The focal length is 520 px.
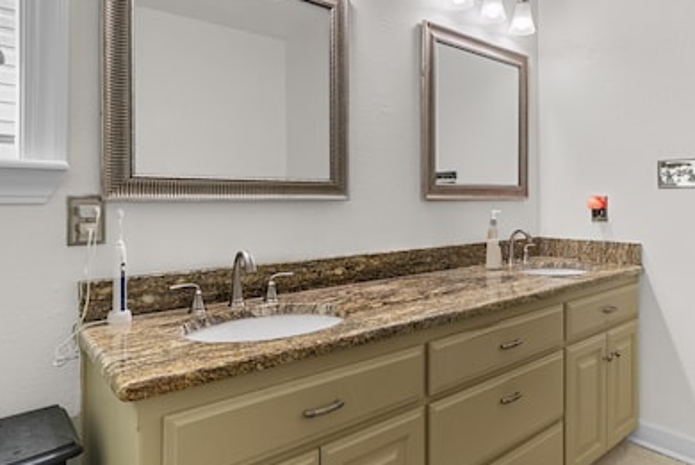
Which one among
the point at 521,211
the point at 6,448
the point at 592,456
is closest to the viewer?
the point at 6,448

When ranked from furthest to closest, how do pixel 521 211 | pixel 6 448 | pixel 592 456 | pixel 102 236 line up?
pixel 521 211 → pixel 592 456 → pixel 102 236 → pixel 6 448

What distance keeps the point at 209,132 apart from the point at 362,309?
0.72 metres

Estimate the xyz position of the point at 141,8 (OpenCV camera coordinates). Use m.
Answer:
(-0.57, -0.64, 1.55)

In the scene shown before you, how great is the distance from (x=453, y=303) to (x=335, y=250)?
0.56m

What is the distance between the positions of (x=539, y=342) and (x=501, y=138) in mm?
1170

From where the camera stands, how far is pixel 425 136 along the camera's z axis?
86.1 inches

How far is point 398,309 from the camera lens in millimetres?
1530

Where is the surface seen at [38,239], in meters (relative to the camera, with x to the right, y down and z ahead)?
(-0.76, 0.01, 1.44)

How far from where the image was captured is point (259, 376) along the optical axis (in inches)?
45.7

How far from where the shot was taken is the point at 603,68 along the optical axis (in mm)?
2371

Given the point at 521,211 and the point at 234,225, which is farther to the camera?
the point at 521,211

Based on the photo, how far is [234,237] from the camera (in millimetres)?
1742

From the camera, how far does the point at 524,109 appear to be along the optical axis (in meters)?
2.59

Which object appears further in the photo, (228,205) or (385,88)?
(385,88)

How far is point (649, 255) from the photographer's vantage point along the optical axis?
2241mm

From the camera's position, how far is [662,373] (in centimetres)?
223

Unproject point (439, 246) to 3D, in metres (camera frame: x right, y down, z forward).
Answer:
(0.42, 0.06, 2.29)

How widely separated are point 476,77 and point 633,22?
792 mm

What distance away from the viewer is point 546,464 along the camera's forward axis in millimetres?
1799

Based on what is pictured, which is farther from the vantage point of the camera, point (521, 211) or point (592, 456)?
point (521, 211)

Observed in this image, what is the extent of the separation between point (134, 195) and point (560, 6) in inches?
88.8

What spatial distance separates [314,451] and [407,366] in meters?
0.31
